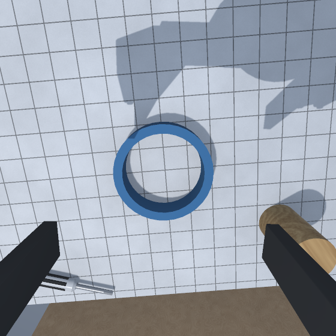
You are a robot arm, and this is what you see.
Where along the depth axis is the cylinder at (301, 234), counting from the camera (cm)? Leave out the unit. 21.5
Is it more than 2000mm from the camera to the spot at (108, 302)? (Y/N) N.
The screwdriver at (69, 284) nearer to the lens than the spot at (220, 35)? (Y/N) N.
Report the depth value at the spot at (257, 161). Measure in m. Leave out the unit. 0.259
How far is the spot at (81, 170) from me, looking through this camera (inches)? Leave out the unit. 10.2
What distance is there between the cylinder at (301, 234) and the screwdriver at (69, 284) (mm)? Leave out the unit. 240
